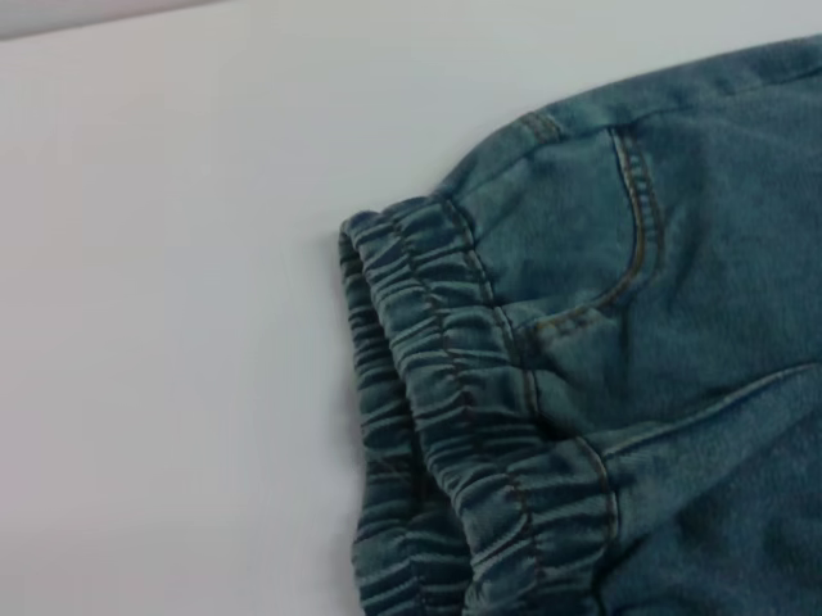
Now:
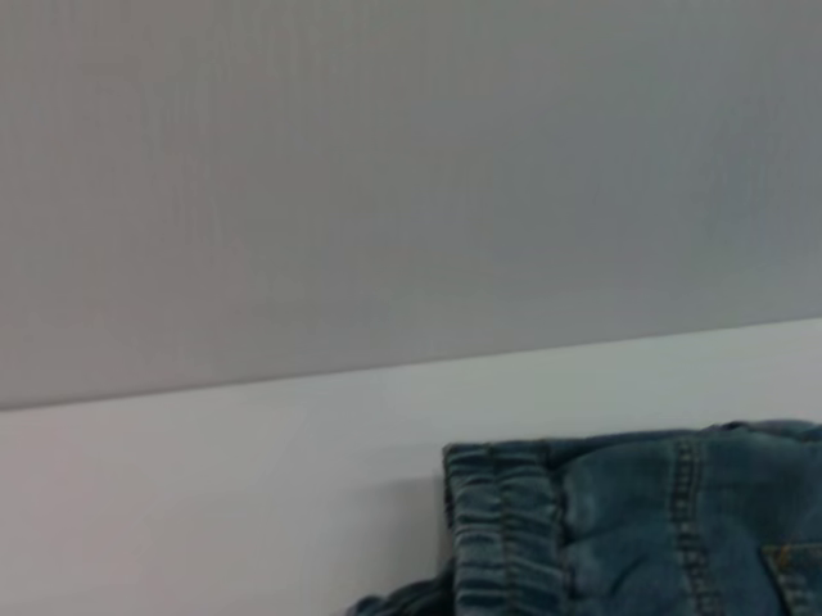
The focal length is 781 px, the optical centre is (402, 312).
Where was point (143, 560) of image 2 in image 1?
[207, 148]
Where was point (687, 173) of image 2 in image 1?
out of view
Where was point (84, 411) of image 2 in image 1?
[125, 17]
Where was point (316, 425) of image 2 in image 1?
[359, 20]
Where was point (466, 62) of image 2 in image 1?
out of view
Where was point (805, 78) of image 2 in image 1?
out of view
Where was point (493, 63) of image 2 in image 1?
out of view
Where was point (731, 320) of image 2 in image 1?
out of view
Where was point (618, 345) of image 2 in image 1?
out of view
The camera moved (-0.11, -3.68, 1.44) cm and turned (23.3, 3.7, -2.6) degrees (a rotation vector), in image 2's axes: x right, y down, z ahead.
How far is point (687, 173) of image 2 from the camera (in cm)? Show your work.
In image 1: out of view, so can't triangulate
Depth by eye ~ 37.1 cm
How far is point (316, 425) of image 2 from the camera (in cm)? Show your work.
In image 1: (359, 20)
Lens distortion: small
Without the rotation = (359, 20) rotated by (-23.3, -3.7, 2.6) degrees = (317, 347)
Parallax in y = 347 - 425 = -78 px
Pixels from centre = 347 - 312 = 35 px
Depth = (focal length * move down - pixels from centre * move ahead) / parallax = (781 * (-3.68) - 35 * 1.44) / (-78) = (-2874.08 - 50.4) / (-78) = -2924.48 / (-78) = 37.5 cm
